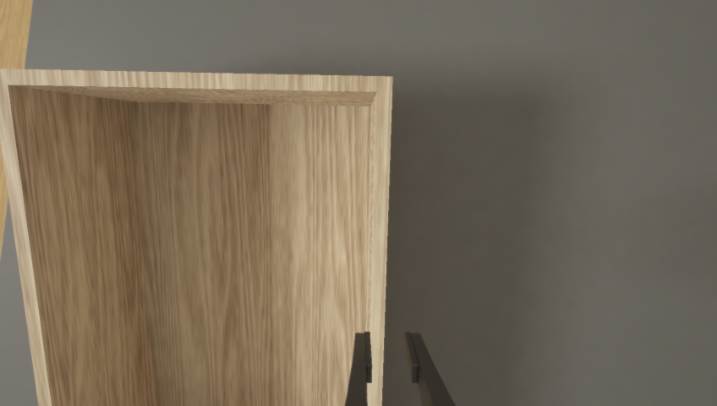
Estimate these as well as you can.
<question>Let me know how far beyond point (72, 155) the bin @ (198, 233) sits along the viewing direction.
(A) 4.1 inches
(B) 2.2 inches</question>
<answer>B</answer>
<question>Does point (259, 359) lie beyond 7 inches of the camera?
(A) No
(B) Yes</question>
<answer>B</answer>
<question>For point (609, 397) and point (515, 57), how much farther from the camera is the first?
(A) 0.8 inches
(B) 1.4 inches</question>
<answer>B</answer>
